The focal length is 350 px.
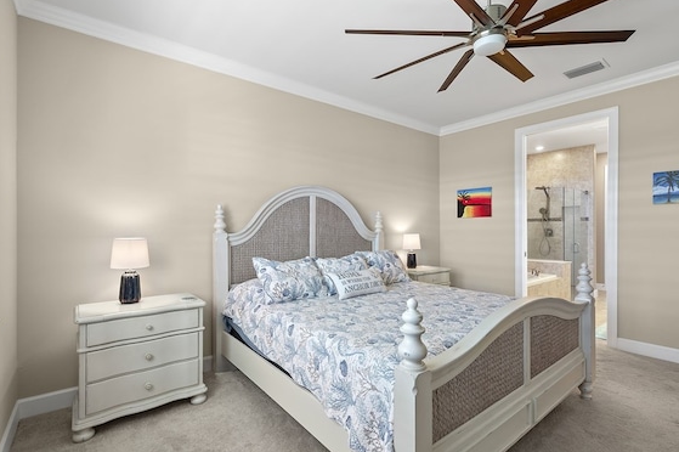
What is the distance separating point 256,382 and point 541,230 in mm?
6178

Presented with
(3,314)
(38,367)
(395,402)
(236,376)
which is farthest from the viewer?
(236,376)

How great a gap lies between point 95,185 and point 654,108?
15.7 feet

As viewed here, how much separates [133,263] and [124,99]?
1241mm

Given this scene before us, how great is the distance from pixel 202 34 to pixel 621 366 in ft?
14.4

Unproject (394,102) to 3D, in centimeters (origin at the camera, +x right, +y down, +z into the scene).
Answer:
(62, -140, 402)

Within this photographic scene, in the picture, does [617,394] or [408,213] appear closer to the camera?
[617,394]

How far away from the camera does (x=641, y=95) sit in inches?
132

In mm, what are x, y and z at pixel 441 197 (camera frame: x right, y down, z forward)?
(1449, -403, 4965)

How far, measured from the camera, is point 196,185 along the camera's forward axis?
2.90m

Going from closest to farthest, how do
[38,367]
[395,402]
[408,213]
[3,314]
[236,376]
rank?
1. [395,402]
2. [3,314]
3. [38,367]
4. [236,376]
5. [408,213]

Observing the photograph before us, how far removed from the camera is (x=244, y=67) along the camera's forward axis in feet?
10.3

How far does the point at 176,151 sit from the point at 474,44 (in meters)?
2.26

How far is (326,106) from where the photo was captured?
3760mm

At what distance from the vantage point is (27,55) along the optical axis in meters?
2.26

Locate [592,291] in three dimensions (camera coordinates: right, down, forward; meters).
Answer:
(1.81, 0.47, 2.49)

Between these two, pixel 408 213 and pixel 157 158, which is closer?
pixel 157 158

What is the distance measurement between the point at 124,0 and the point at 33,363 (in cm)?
241

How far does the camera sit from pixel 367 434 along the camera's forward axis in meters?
1.38

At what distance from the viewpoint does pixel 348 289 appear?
2657 millimetres

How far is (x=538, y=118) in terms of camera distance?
4.04 m

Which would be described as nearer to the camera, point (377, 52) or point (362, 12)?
point (362, 12)

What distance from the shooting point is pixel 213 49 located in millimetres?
2866
